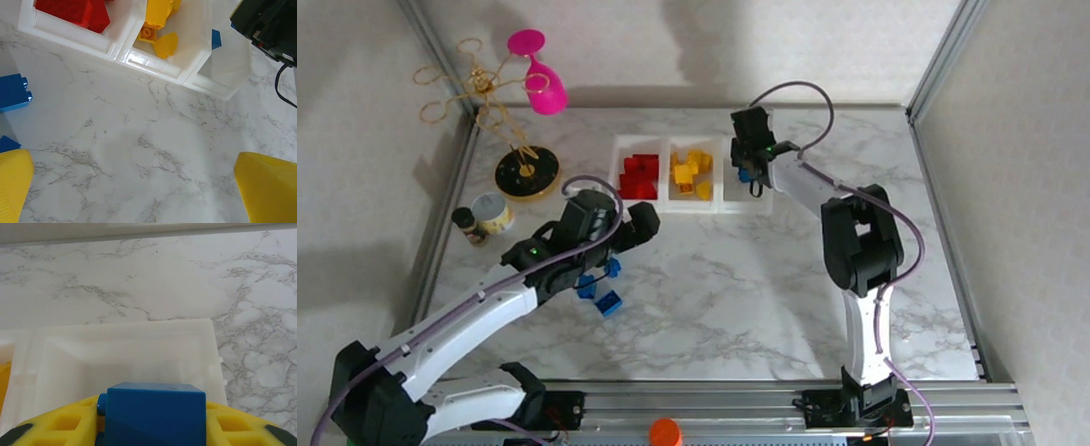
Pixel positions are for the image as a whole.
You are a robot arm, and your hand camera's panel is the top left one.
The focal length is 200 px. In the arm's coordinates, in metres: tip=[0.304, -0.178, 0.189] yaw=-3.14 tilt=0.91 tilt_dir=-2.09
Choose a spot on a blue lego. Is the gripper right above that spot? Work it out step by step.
Blue lego: at (3, 94)
Where the gripper would land: (55, 151)
Gap right in the image: about -0.061 m
Gap up in the image: about 0.055 m
Image right, in the arm's axes = (cos(yaw), sin(yaw)) = (cos(-3.14), sin(-3.14)) = (-1.000, -0.002)
Image up, in the arm's axes = (-sin(yaw), cos(yaw)) = (0.002, -1.000)
Move = gap right * image right + gap up * image up = -0.061 * (-1.000, -0.002) + 0.055 * (0.002, -1.000) = (0.061, -0.055) m
Goal = tip + move = (0.304, -0.178) + (0.061, -0.055) = (0.365, -0.233) m
Length of the move = sqrt(0.061^2 + (-0.055)^2) = 0.082 m
Lined up (within 0.02 m)? 0.082 >= 0.02, so no
